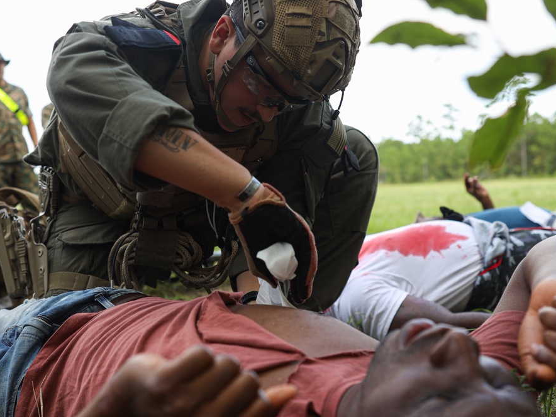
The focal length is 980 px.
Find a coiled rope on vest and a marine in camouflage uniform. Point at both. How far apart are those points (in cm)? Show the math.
Coiled rope on vest: at (180, 263), depth ≈ 193.1 cm
Marine in camouflage uniform: at (179, 102), depth ≈ 176.1 cm
Gap in the image plane ≈ 28.3 cm
Depth gap = 193.1 - 176.1 = 17.0 cm
Distance = √(gap in the image plane² + depth gap²) = √(28.3² + 17.0²) = 33.0 cm
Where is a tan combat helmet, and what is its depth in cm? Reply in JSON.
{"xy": [296, 13], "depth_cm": 155.9}
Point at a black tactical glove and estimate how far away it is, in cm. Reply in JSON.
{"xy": [272, 231], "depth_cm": 140.3}
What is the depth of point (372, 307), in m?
2.005
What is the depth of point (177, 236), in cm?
189.3
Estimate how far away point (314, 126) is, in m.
1.896
